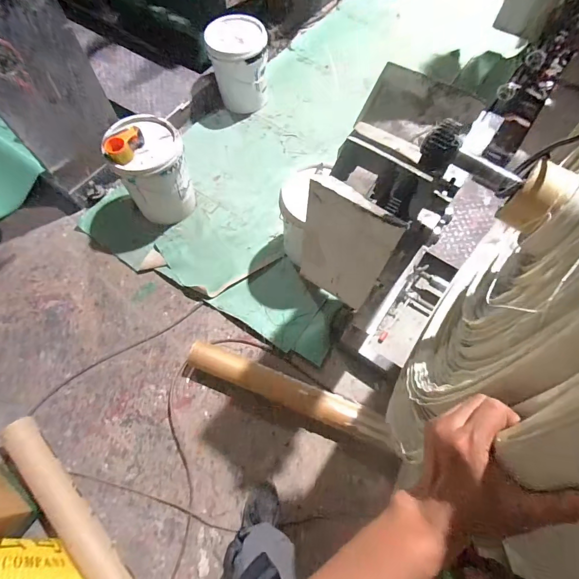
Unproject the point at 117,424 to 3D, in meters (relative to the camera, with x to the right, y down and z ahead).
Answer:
(-0.657, 0.516, 1.300)

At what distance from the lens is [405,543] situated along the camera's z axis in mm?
288

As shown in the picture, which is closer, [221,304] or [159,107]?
[221,304]

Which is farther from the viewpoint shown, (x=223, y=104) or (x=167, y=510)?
(x=223, y=104)

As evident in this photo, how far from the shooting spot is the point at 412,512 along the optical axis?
11.81 inches

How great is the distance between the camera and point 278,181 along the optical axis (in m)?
1.807

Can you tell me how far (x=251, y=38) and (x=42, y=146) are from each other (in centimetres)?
114.7

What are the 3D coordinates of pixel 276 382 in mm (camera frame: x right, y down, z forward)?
(-47, 346, 1266)

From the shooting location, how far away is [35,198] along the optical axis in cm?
167.4

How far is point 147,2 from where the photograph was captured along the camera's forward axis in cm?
209.1

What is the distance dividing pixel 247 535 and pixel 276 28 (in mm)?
2693

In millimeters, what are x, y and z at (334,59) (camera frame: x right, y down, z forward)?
(288, -1464, 2169)

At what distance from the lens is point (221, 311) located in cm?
149.3

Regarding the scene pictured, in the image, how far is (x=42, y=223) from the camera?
5.422ft

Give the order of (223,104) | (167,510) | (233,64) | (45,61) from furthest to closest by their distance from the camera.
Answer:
(223,104) → (233,64) → (45,61) → (167,510)

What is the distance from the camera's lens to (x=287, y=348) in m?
1.428

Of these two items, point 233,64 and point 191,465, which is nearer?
point 191,465

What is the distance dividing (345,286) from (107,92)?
199.1 cm

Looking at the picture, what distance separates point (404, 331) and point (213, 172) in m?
1.283

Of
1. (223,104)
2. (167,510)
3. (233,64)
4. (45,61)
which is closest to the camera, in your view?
(167,510)

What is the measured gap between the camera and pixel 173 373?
1361mm

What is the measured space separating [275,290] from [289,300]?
78 millimetres

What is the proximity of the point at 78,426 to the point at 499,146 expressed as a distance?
2.328m
